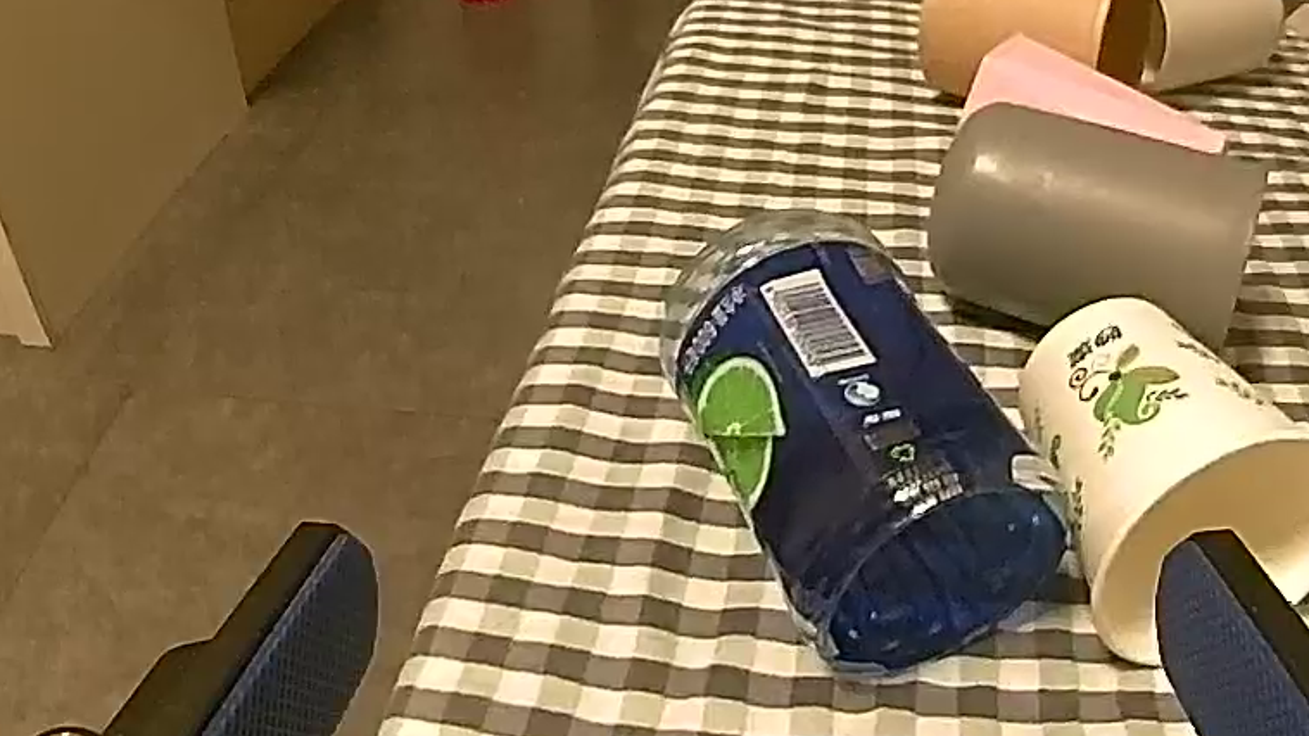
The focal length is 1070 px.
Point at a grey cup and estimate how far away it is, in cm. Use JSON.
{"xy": [1090, 216], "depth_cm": 31.4}
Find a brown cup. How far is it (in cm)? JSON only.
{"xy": [1030, 18], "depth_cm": 43.2}
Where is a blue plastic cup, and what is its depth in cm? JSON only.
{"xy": [857, 432], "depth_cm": 22.5}
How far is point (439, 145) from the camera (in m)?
1.495
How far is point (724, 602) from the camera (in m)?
0.261
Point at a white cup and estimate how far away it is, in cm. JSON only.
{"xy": [1220, 18], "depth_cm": 48.7}
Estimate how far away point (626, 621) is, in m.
0.255
